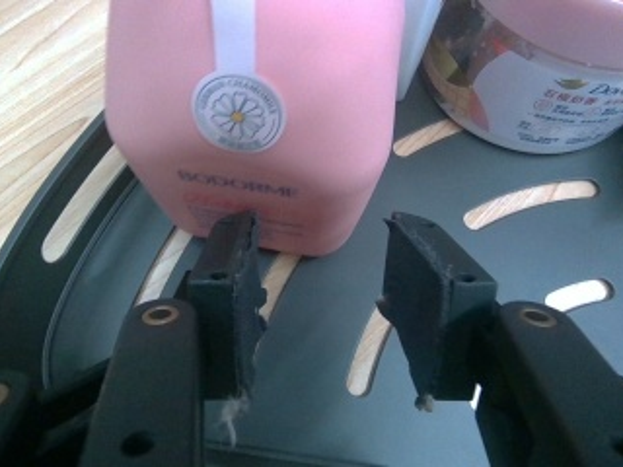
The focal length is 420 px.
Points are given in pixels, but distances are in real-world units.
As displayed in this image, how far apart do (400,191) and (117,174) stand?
110 millimetres

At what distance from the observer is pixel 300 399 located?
142 millimetres

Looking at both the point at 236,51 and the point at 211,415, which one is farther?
the point at 211,415

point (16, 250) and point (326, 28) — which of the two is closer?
point (326, 28)

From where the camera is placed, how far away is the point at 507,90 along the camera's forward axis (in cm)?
15.0

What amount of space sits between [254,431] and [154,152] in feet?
0.31

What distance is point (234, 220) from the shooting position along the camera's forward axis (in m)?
0.10

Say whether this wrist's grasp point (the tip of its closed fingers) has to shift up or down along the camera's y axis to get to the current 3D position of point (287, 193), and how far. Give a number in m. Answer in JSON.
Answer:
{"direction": "up", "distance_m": 0.017}

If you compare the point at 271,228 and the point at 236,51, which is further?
the point at 271,228

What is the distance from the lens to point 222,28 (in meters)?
0.09

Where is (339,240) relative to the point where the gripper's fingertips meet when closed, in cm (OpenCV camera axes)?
(0.7, -0.5, 3.2)

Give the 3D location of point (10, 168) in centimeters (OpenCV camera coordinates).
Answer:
(-12.6, -2.7, 16.8)

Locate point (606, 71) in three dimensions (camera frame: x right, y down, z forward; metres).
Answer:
(0.087, -0.048, 0.130)

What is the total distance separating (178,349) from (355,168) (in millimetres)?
60

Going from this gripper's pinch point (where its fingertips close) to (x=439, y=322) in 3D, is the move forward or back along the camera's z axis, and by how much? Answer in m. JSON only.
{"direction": "back", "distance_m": 0.035}

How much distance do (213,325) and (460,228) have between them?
0.387 ft

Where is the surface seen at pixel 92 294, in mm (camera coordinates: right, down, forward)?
(-80, 22, 149)

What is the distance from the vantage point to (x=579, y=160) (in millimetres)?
177

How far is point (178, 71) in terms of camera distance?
90 mm

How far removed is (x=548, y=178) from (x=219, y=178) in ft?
0.44

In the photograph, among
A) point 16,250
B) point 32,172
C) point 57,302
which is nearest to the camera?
point 16,250

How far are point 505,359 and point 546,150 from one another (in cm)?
13.1

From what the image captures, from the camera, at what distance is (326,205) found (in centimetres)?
11.3

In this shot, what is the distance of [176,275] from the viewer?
154mm

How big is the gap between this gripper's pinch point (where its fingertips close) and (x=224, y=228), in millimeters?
30

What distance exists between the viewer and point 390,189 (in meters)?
0.17

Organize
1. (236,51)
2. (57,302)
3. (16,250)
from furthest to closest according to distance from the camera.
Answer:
(57,302) → (16,250) → (236,51)
